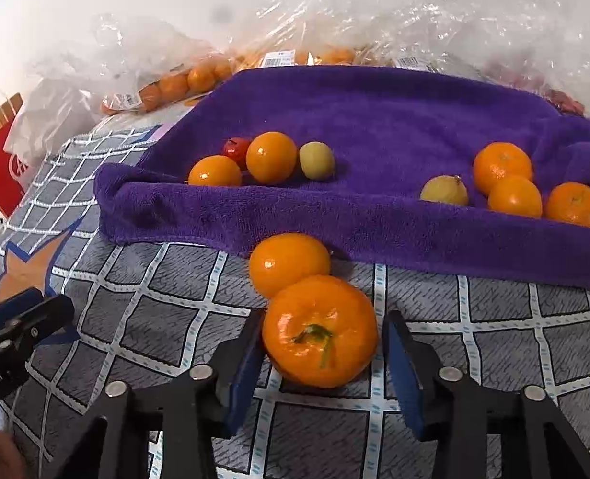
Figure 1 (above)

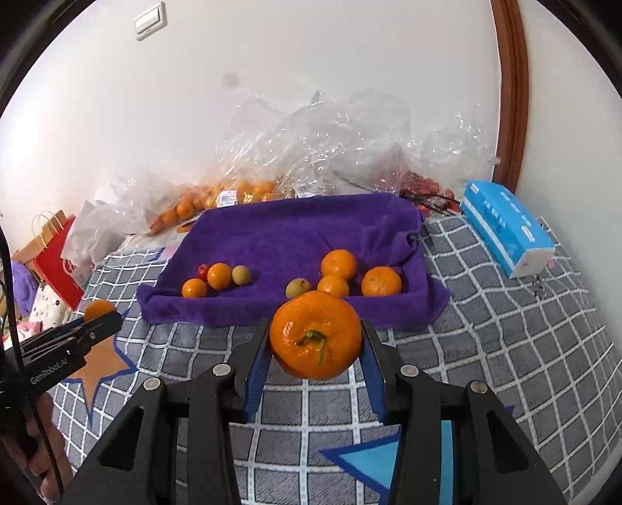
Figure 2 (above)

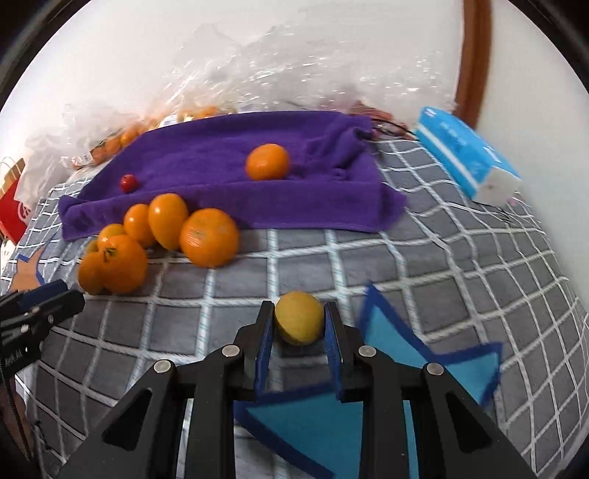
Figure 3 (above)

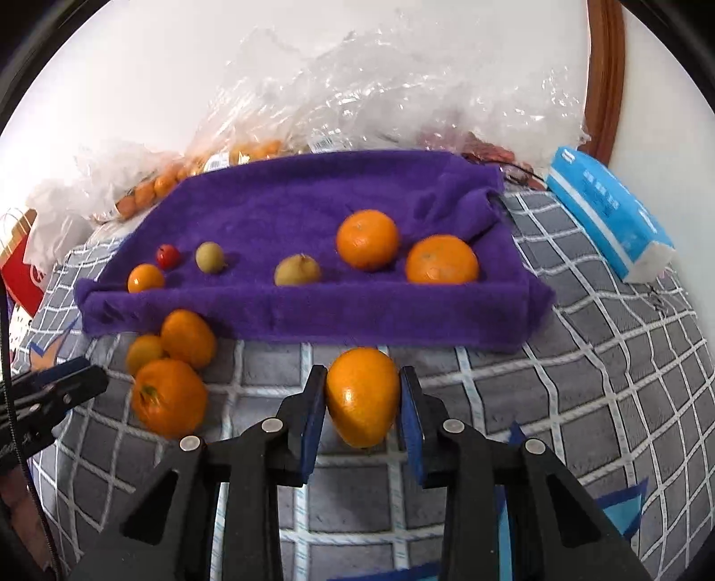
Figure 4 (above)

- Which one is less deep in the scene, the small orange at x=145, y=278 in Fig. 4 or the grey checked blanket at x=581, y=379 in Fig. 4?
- The grey checked blanket is closest.
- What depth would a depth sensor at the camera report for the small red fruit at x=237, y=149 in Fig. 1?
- It's 7.8in away.
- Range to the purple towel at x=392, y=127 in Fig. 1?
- 8.9in, roughly.
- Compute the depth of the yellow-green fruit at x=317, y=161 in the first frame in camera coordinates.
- Roughly 7.0in.
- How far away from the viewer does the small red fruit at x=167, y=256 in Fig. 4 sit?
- Looks like 7.7in.
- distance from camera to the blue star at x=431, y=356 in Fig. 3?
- The camera is 4.1in from the blue star at x=431, y=356 in Fig. 3.
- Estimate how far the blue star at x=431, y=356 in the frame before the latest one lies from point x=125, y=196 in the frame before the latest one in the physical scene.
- approx 10.2in
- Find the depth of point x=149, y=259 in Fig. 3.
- Point x=149, y=259 in Fig. 3 sits about 6.1in away.
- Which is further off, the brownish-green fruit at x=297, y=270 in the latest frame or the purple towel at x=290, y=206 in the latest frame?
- The purple towel is farther.
